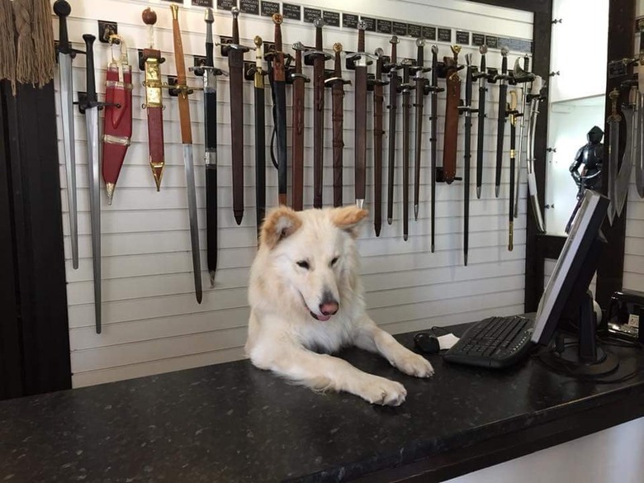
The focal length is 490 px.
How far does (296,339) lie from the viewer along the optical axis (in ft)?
5.12

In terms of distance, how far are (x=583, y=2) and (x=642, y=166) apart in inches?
56.6

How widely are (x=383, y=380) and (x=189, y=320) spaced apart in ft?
5.74

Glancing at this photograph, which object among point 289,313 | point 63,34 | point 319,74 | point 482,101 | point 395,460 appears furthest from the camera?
point 482,101

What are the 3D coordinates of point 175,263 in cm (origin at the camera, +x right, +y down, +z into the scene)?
(-80, 12, 266)

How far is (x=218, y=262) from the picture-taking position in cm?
276

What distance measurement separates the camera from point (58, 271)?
2393mm

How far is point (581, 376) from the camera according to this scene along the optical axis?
1307 millimetres

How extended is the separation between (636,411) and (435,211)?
7.32 feet

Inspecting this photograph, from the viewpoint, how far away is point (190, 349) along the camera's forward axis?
275cm

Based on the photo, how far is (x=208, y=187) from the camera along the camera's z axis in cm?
261

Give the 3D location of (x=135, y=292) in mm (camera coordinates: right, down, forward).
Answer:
(-989, 272, 2592)

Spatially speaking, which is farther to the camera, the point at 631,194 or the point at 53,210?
the point at 631,194

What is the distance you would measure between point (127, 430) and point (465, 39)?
3.28 metres

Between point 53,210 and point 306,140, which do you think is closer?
point 53,210

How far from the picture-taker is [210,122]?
8.39ft

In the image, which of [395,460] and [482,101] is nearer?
[395,460]

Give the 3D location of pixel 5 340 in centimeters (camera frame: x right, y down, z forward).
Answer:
(-154, 48, 237)

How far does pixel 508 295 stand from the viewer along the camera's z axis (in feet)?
12.5

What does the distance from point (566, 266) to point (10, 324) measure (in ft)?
7.99

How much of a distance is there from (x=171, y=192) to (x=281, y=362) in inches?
59.5

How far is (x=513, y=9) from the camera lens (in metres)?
3.56

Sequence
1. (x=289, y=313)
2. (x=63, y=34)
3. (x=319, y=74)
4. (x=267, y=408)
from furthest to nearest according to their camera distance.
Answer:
(x=319, y=74), (x=63, y=34), (x=289, y=313), (x=267, y=408)
